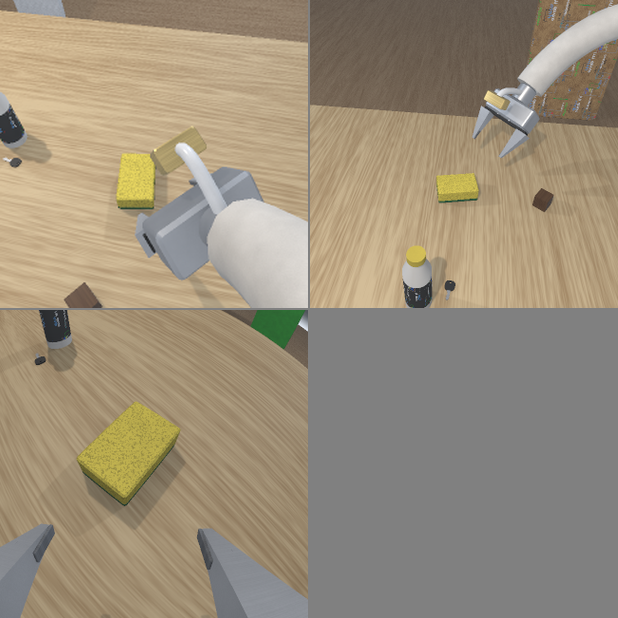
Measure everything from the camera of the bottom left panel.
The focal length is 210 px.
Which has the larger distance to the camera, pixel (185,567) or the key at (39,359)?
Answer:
key at (39,359)
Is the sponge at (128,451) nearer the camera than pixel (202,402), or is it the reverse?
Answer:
sponge at (128,451)
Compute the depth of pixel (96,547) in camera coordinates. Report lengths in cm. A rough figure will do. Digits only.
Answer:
18
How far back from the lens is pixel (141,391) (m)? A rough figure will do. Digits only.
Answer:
0.27
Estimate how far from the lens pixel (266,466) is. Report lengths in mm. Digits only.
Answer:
246
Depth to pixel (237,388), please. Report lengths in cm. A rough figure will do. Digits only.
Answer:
30
